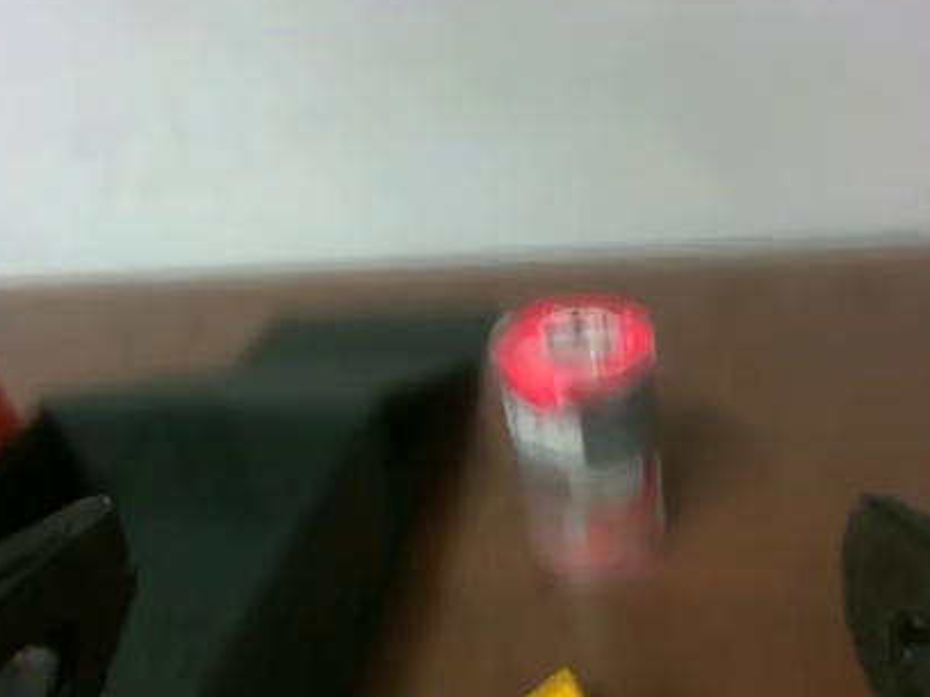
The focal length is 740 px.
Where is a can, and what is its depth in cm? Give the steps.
Pixel: (575, 342)
Edges: (511, 439), (652, 431)
Span in the image = √((652 - 511)² + (439 - 431)²) = 141 px
Physical span ≈ 5.9 cm
Depth = focal length · physical span / span in the image = 740 · 5.9 / 141 = 31.0 cm
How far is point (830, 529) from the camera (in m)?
0.333
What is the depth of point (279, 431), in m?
0.359
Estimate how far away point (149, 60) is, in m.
0.685
